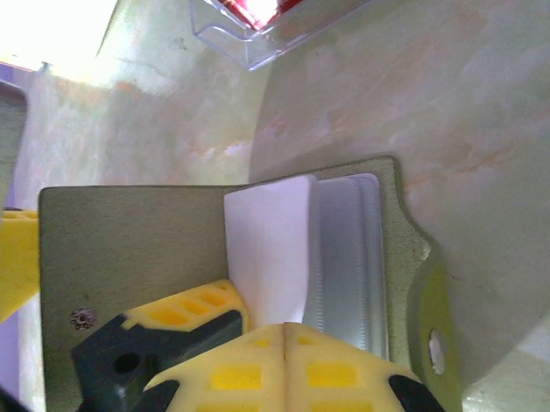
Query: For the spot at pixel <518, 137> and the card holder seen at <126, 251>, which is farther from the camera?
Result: The card holder seen at <126, 251>, it's more distant.
